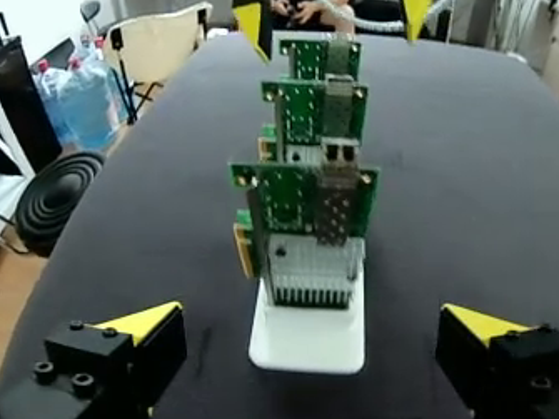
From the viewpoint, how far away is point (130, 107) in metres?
1.499

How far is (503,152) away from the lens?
374 millimetres

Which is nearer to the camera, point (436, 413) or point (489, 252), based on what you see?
point (436, 413)

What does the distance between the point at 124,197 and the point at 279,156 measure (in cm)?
20.9

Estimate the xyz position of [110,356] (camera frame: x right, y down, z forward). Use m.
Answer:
(-0.038, 0.033, 0.067)

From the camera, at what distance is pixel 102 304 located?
0.874 feet

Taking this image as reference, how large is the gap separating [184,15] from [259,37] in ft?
4.255

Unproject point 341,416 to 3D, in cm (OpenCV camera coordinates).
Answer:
(3.8, 13.9, 20.3)

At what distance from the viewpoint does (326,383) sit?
0.723 feet

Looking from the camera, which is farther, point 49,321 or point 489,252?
point 489,252

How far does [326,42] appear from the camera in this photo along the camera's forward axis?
0.244 m

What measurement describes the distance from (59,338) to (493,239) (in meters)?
0.338

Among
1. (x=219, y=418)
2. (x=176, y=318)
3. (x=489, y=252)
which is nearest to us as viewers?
(x=176, y=318)

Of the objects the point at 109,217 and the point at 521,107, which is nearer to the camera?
the point at 109,217

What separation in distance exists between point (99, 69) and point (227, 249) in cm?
167.5

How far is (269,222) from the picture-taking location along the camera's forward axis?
0.173 m

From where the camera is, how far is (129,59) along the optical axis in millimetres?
1296

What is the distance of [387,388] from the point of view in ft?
0.699

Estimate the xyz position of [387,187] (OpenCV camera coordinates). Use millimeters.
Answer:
(110, -21, 345)

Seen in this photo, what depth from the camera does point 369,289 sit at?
0.269m

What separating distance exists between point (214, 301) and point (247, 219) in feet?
0.381

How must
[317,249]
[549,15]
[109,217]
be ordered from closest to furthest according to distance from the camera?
[317,249] < [109,217] < [549,15]

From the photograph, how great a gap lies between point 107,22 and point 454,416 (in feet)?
9.989
